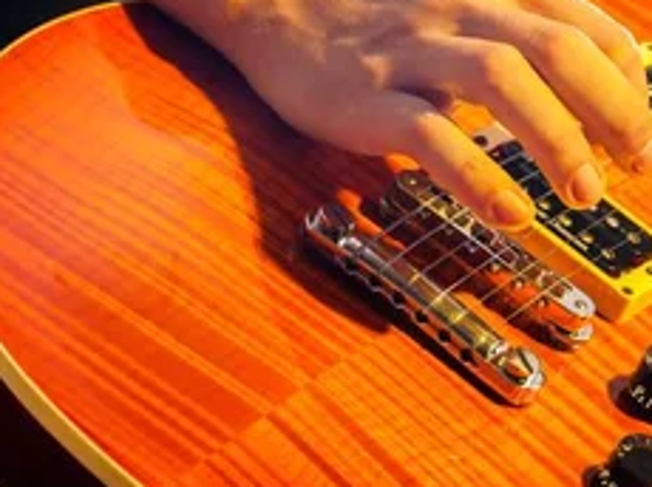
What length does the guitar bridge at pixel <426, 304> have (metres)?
0.099
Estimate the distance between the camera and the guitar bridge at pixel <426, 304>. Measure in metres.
0.717
